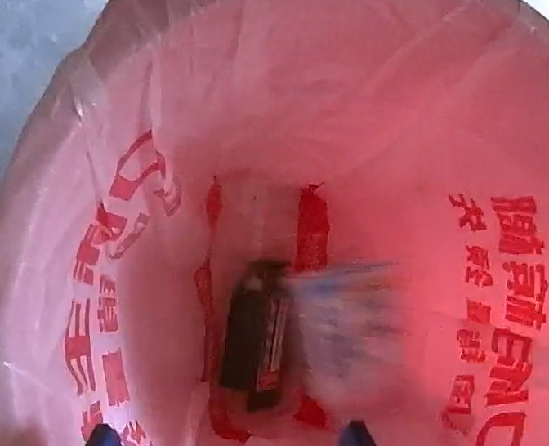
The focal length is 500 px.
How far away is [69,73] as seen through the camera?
12.0 cm

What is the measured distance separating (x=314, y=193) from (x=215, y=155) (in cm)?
13.3

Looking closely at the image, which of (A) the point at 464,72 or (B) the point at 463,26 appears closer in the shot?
(B) the point at 463,26

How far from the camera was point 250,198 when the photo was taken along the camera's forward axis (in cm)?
37.6

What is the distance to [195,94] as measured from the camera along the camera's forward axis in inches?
6.73

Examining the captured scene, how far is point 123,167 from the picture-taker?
0.163 metres

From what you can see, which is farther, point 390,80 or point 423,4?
point 390,80

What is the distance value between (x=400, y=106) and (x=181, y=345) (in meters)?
0.197

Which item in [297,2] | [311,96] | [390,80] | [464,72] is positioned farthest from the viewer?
[311,96]

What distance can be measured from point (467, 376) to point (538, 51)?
19.4 centimetres

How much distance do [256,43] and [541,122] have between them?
12.1cm

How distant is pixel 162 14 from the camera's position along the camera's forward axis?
0.126 m

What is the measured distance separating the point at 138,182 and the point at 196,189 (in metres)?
0.119

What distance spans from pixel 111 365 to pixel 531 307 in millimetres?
215

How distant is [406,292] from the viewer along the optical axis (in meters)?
0.345

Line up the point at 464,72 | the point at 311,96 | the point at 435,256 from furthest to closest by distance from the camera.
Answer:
1. the point at 435,256
2. the point at 311,96
3. the point at 464,72

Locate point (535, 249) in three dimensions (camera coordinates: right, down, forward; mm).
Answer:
(135, 9, 236)

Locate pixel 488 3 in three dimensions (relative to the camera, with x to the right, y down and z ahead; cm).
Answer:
(7.4, -7.8, 15.2)

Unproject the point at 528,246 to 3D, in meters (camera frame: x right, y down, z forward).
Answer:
(0.133, 0.007, 0.239)

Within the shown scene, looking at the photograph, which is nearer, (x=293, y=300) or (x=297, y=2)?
(x=297, y=2)

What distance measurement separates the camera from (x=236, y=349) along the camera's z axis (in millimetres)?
336

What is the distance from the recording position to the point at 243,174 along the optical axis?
1.205 feet

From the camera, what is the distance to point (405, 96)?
0.723ft
